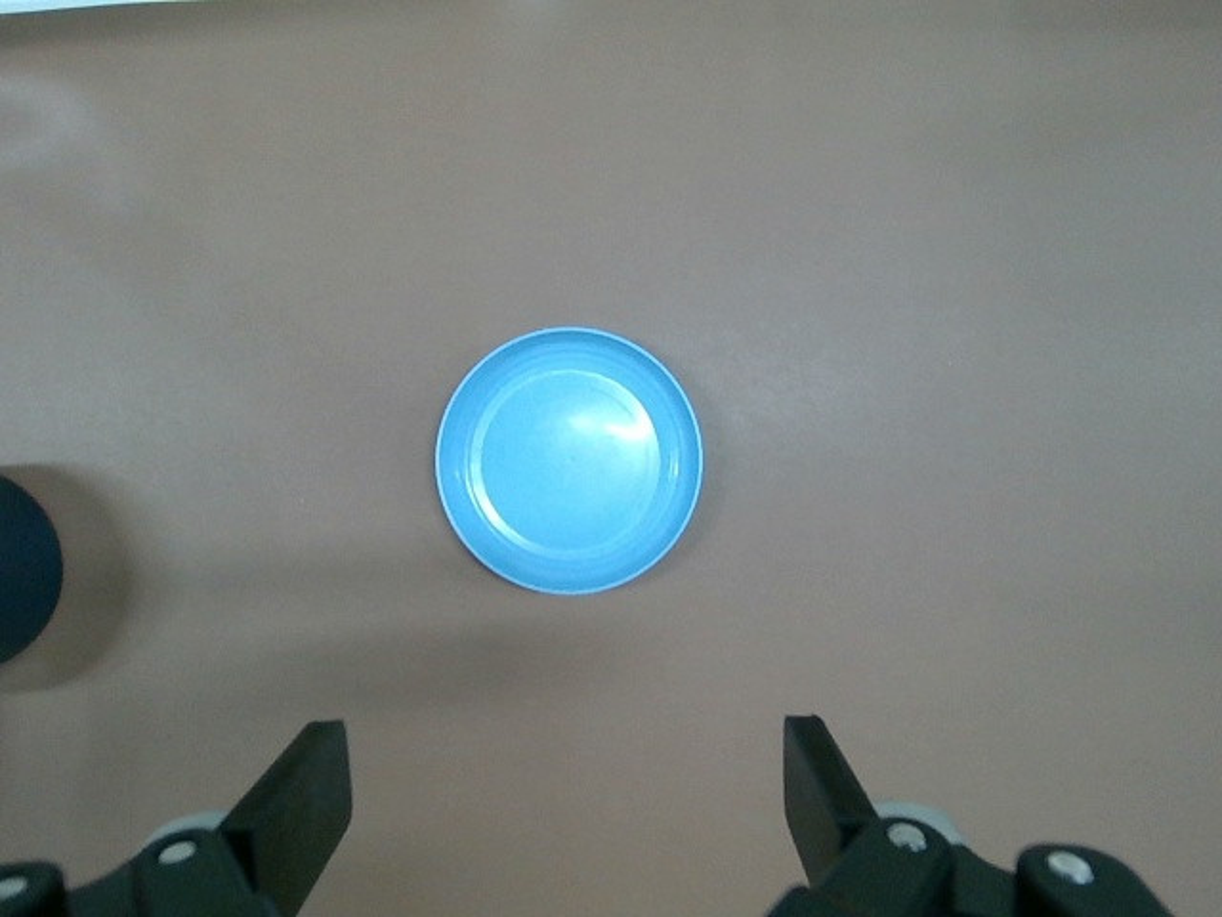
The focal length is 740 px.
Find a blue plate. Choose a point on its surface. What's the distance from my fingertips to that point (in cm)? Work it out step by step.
Where the fingertips would meet: pixel (567, 730), depth ≈ 16.4 cm
Blue plate: pixel (569, 453), depth ≈ 56.7 cm
Ahead = object depth - fingertip depth = 56.7 - 16.4 = 40.3 cm
Right of the fingertips ≈ -2.4 cm
Down from the fingertips ≈ -6.6 cm
Total distance = sqrt(ahead^2 + right^2 + down^2) = sqrt(40.3^2 + (-2.4)^2 + (-6.6)^2) = 40.9 cm
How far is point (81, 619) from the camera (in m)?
0.568
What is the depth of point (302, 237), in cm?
56.6
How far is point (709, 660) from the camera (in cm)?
57.2
